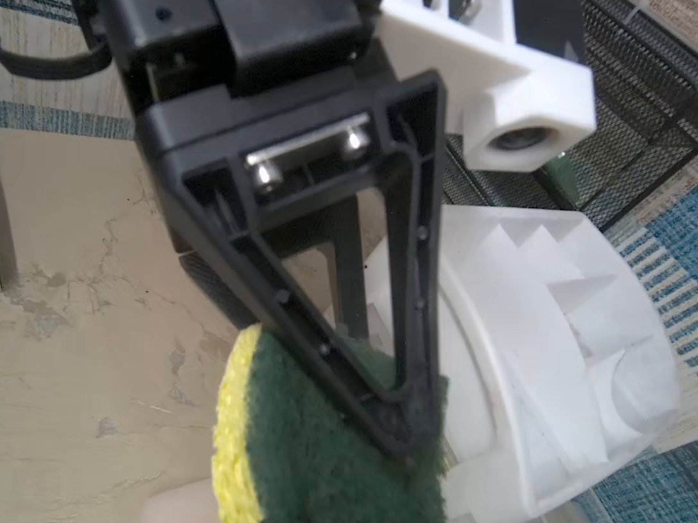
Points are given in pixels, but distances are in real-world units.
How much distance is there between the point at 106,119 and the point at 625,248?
0.712m

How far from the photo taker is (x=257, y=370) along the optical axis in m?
0.101

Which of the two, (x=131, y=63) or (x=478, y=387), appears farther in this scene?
(x=478, y=387)

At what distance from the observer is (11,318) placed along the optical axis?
1.162 feet

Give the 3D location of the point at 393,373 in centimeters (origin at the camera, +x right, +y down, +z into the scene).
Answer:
(1.2, 3.0, 12.4)

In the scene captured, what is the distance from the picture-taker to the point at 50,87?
0.539 m

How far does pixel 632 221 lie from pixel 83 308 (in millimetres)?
644

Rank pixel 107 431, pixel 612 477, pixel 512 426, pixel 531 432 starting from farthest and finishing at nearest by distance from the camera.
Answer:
pixel 612 477
pixel 107 431
pixel 531 432
pixel 512 426

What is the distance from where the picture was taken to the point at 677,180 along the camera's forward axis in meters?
0.563

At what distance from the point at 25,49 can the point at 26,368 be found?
0.380 meters

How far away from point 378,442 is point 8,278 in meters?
0.428

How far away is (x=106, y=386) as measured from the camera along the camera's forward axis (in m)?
0.363

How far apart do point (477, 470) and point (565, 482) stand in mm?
70

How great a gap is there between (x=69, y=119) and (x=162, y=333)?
1.125ft

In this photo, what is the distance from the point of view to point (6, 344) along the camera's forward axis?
33.8cm

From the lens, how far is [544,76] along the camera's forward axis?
0.515ft

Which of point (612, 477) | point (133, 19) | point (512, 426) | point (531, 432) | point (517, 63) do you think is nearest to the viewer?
point (133, 19)

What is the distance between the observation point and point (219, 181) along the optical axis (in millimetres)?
98

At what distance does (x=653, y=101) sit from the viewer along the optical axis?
537mm

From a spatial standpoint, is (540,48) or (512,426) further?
(512,426)

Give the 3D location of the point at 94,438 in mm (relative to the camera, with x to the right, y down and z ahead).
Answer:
(-219, 141, 332)

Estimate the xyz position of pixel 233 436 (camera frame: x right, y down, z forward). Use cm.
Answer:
(-2.7, 3.7, 9.3)
